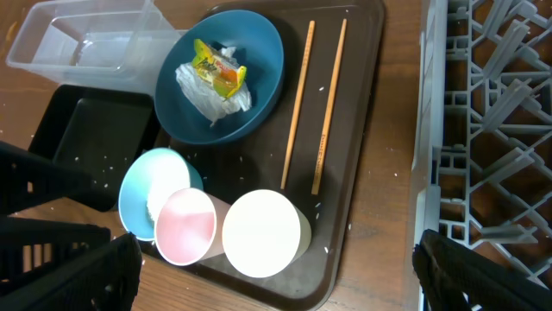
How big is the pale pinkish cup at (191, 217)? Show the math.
True size ≈ 7.3 cm
Opposite edges: (185, 264), (196, 189)
Size in the image = sqrt((196 - 185)^2 + (264 - 189)^2) = 76 px
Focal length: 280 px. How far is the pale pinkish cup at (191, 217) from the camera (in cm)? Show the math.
Depth = focal length * true size / size in the image = 280 * 7.3 / 76 = 26.9 cm
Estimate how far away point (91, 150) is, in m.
0.496
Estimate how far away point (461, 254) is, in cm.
7.5
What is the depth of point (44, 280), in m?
0.063
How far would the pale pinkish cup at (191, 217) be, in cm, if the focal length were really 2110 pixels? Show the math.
Depth = focal length * true size / size in the image = 2110 * 7.3 / 76 = 202.7 cm
